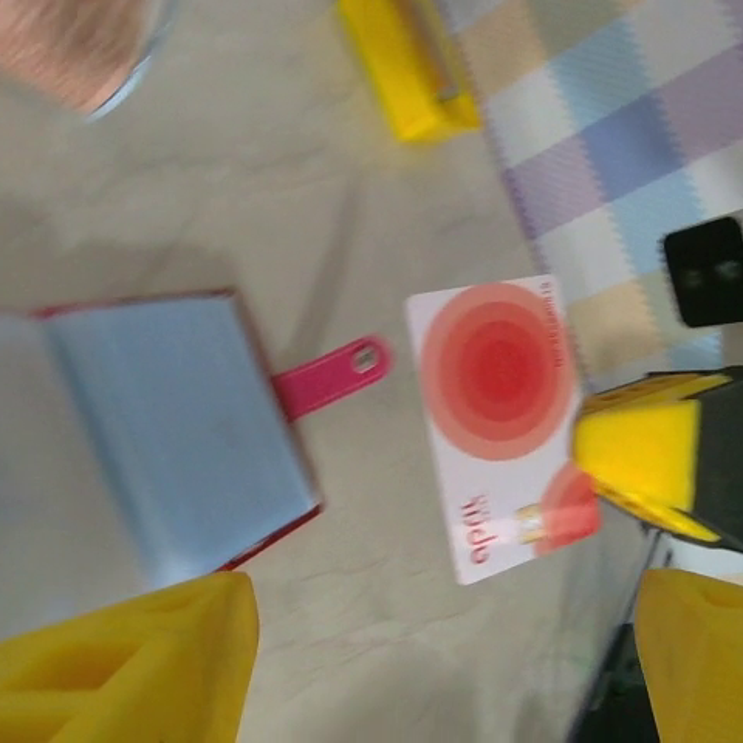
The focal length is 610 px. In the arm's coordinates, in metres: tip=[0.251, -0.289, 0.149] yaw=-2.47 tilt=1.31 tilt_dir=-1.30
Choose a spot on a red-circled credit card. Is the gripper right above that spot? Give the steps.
Red-circled credit card: at (499, 421)
Spot straight below the gripper: (9, 693)
Offset right in the image ≈ 0.060 m
Offset up in the image ≈ 0.070 m
Image right, in the arm's axes = (cos(yaw), sin(yaw)) = (cos(-2.47), sin(-2.47)) = (-0.783, -0.622)
Image up, in the arm's axes = (-sin(yaw), cos(yaw)) = (0.622, -0.783)
Move = offset right × image right + offset up × image up = 0.060 × (-0.783, -0.622) + 0.070 × (0.622, -0.783) = (-0.003, -0.092) m
Goal = tip + move = (0.251, -0.289) + (-0.003, -0.092) = (0.248, -0.381) m
Length of the move = √((-0.003)² + (-0.092)²) = 0.092 m
Lined up (within 0.02 m)? 0.092 ≥ 0.02, so no
